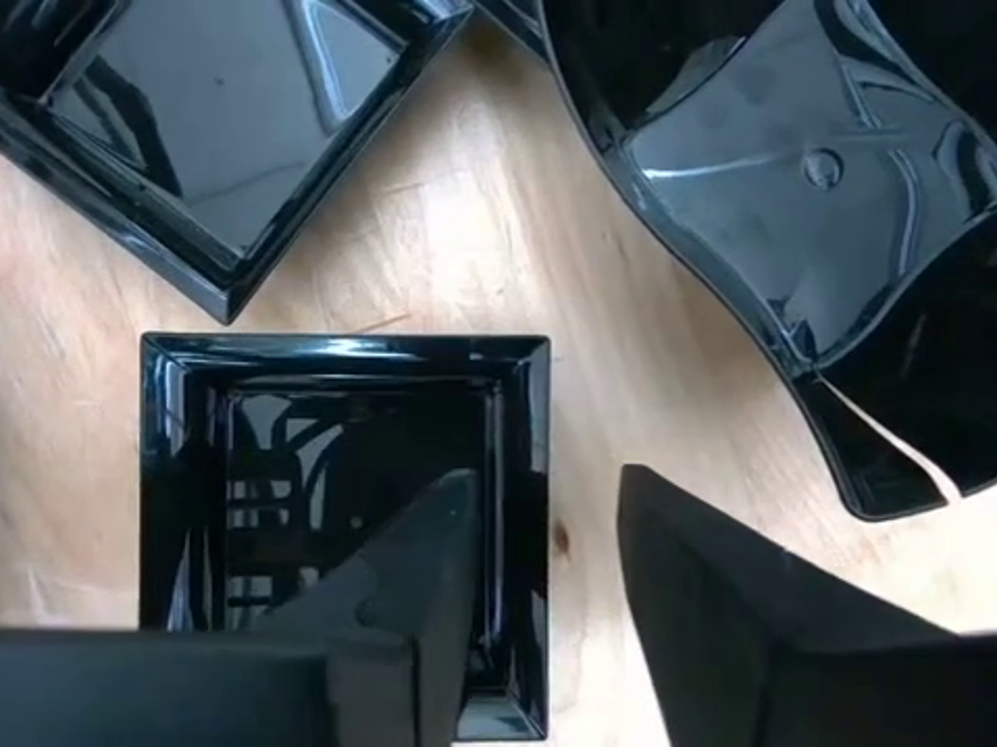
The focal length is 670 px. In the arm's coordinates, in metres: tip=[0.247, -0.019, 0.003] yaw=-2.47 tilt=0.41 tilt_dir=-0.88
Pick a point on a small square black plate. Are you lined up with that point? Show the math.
Small square black plate: at (188, 113)
Spot straight below the gripper: (540, 492)
Error right in the picture ≈ -0.061 m
Error up in the picture ≈ 0.064 m
Picture right, in the arm's axes = (cos(yaw), sin(yaw)) = (cos(-2.47), sin(-2.47)) = (-0.783, -0.622)
Picture up, in the arm's axes = (-sin(yaw), cos(yaw)) = (0.622, -0.783)
Move = error right × picture right + error up × picture up = -0.061 × (-0.783, -0.622) + 0.064 × (0.622, -0.783) = (0.088, -0.012) m
New position = tip + move = (0.247, -0.019) + (0.088, -0.012) = (0.335, -0.031) m
Length of the move = √(0.088² + (-0.012)²) = 0.089 m
Lined up (within 0.02 m)? 0.089 ≥ 0.02, so no
